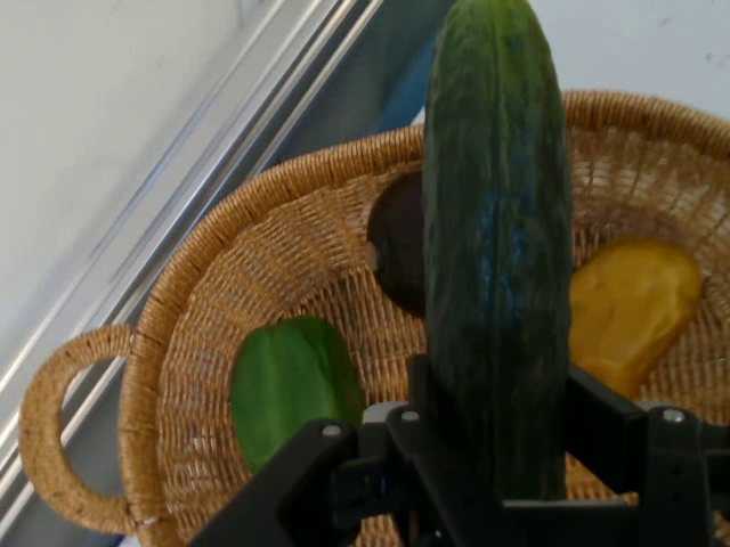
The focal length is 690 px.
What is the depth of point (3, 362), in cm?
54.6
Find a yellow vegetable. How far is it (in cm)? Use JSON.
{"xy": [634, 295], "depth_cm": 31.9}
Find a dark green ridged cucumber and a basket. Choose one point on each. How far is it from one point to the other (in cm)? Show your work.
Dark green ridged cucumber: pixel (497, 207), depth: about 14.3 cm
Basket: pixel (277, 253), depth: about 42.1 cm
Offset in the image plane: about 8.1 cm
Depth offset = 42.1 - 14.3 = 27.8 cm
Total distance = sqrt(offset in the image plane^2 + depth offset^2) = sqrt(8.1^2 + 27.8^2) = 29.0 cm
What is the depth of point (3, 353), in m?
0.547
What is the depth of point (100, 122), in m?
0.554
